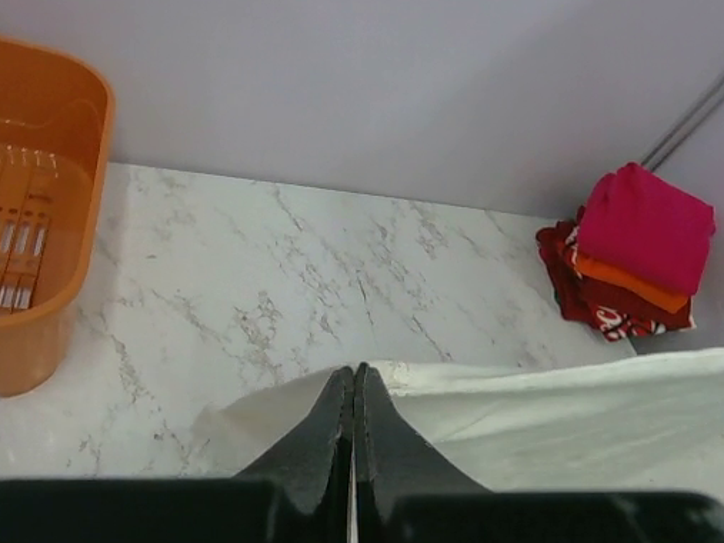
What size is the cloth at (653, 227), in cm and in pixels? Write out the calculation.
Physical size ≈ 19.5 cm
Edges: (588, 200), (707, 251)
Size in pixels = √((707 - 588)² + (251 - 200)²) = 129 px
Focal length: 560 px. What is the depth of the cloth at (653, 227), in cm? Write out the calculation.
Depth = focal length × physical size / size in pixels = 560 × 19.5 / 129 = 84.7 cm
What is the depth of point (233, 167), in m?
0.863
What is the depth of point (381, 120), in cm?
85.0
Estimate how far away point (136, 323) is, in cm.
66.4
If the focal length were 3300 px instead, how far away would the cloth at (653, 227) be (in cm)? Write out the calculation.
Depth = focal length × physical size / size in pixels = 3300 × 19.5 / 129 = 498.8 cm
